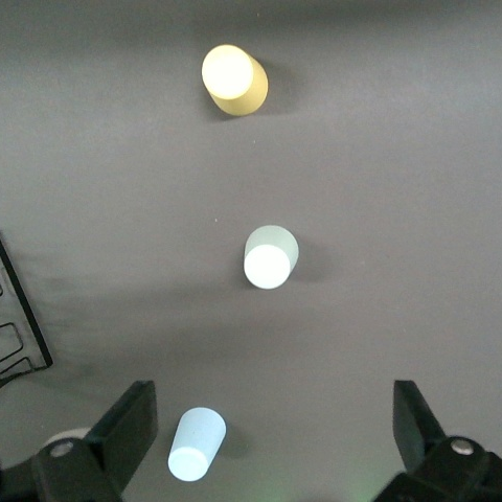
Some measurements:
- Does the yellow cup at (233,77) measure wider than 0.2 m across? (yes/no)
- no
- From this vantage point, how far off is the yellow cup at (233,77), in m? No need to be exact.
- The yellow cup at (233,77) sits about 0.44 m away.
